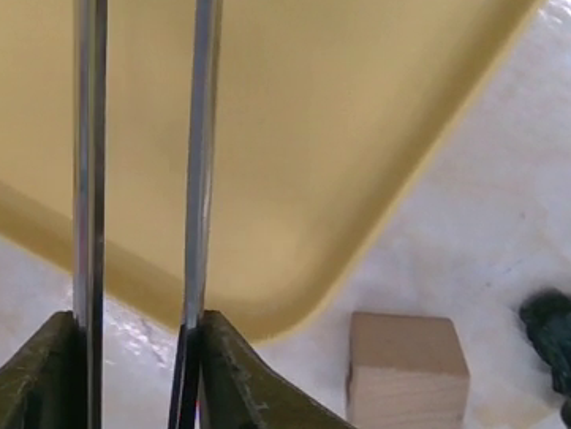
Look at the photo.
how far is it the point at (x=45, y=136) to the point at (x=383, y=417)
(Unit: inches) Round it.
Around 5 inches.
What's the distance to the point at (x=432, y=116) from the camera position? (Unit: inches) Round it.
It's 8 inches away.
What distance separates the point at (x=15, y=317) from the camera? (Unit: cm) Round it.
That's 23 centimetres.
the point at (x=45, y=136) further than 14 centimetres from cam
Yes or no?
Yes.
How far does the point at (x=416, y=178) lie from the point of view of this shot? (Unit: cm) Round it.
That's 19 centimetres.
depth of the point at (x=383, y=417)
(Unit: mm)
I'd estimate 199 millimetres.
